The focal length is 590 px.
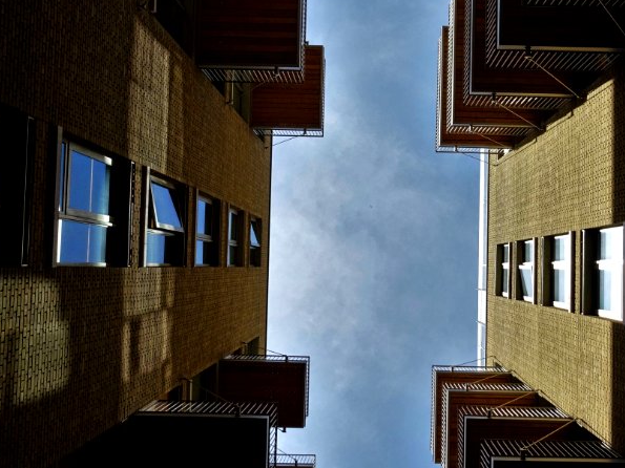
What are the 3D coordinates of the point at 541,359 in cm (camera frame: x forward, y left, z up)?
(1512, -612, -336)

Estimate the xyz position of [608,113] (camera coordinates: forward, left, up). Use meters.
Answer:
(11.59, -6.14, 2.50)

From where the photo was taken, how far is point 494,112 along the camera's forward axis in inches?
684

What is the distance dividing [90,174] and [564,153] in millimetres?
10794

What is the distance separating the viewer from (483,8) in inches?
594

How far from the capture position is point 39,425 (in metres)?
7.65

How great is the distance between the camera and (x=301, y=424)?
1929 centimetres

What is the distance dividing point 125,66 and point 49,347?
4841 millimetres

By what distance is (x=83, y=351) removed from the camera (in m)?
8.78

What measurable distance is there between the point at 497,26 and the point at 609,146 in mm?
3333

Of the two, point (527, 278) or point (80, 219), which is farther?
point (527, 278)

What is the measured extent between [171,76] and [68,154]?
14.5ft

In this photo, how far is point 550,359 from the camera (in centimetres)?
1434

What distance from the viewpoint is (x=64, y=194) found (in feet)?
28.0

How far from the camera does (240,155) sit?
18702mm

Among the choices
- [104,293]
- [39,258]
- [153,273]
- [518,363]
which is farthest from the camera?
[518,363]

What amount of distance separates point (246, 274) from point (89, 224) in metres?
10.3

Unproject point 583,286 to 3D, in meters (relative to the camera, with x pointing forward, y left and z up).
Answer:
(12.22, -5.89, -1.16)

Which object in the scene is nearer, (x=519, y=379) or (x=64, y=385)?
(x=64, y=385)

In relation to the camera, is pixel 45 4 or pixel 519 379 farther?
pixel 519 379

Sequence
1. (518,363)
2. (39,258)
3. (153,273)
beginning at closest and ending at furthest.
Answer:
(39,258) → (153,273) → (518,363)

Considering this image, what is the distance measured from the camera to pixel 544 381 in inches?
583

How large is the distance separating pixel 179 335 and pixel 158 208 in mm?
2818
